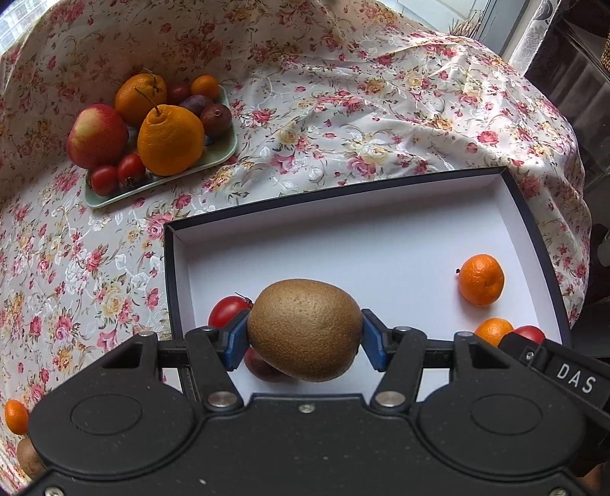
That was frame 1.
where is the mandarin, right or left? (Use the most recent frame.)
right
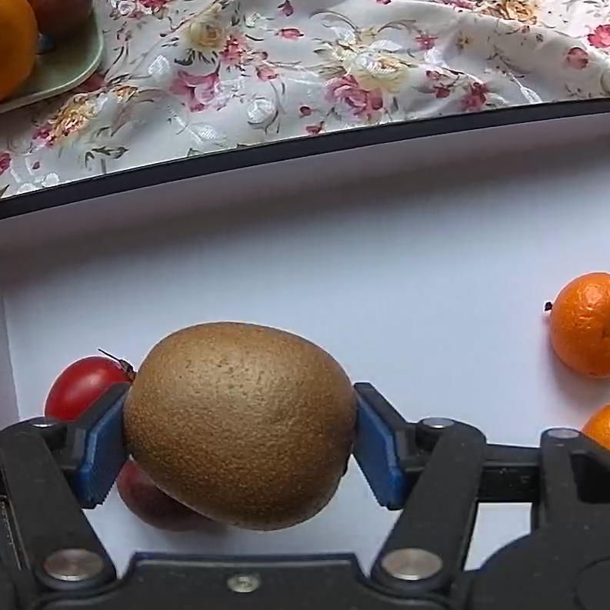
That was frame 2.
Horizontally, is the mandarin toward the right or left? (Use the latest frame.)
right
